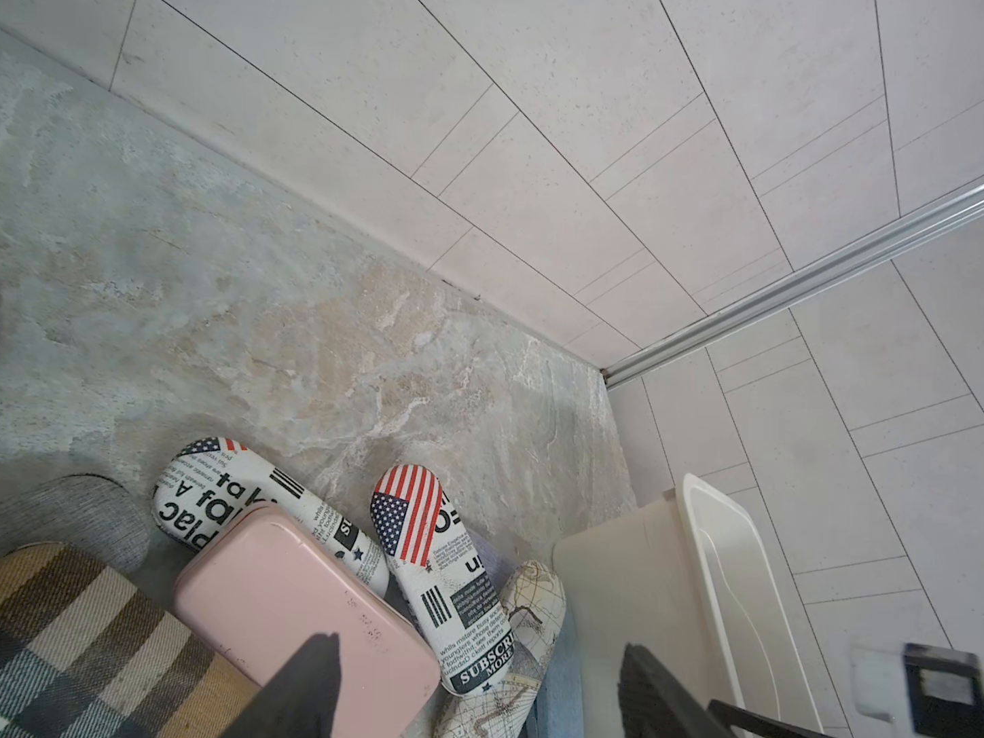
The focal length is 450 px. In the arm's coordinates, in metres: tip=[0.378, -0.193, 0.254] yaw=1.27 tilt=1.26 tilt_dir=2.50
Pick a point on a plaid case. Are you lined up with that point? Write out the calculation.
Plaid case: at (51, 662)
Spot straight below the gripper: (173, 704)
Error right in the image ≈ -0.050 m
Error up in the image ≈ 0.010 m
Image right, in the arm's axes = (cos(yaw), sin(yaw)) = (cos(1.27), sin(1.27)) = (0.296, 0.955)
Image up, in the arm's axes = (-sin(yaw), cos(yaw)) = (-0.955, 0.296)
Move = error right × image right + error up × image up = -0.050 × (0.296, 0.955) + 0.010 × (-0.955, 0.296) = (-0.024, -0.045) m
Goal = tip + move = (0.378, -0.193) + (-0.024, -0.045) = (0.354, -0.238) m
Length of the move = √((-0.024)² + (-0.045)²) = 0.051 m
Lined up (within 0.02 m)? 0.051 ≥ 0.02, so no
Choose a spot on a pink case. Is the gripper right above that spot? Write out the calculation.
Pink case: at (265, 591)
Spot straight below the gripper: (173, 704)
Error right in the image ≈ 0.027 m
Error up in the image ≈ 0.049 m
Image right, in the arm's axes = (cos(yaw), sin(yaw)) = (cos(1.27), sin(1.27)) = (0.296, 0.955)
Image up, in the arm's axes = (-sin(yaw), cos(yaw)) = (-0.955, 0.296)
Move = error right × image right + error up × image up = 0.027 × (0.296, 0.955) + 0.049 × (-0.955, 0.296) = (-0.039, 0.040) m
Goal = tip + move = (0.378, -0.193) + (-0.039, 0.040) = (0.339, -0.153) m
Length of the move = √((-0.039)² + 0.040²) = 0.056 m
Lined up (within 0.02 m)? 0.056 ≥ 0.02, so no
